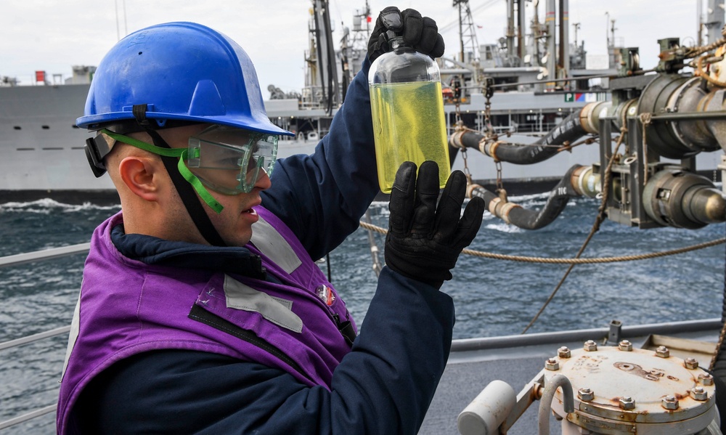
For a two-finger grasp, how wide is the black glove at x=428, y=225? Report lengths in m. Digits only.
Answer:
0.116
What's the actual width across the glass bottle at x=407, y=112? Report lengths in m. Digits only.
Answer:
0.109
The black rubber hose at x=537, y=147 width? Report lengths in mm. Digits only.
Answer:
82
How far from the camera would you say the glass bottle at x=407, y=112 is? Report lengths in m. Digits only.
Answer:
1.309
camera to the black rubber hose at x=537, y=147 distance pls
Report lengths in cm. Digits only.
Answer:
369.8
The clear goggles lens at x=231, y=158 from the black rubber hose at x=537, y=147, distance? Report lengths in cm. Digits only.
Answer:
271.3
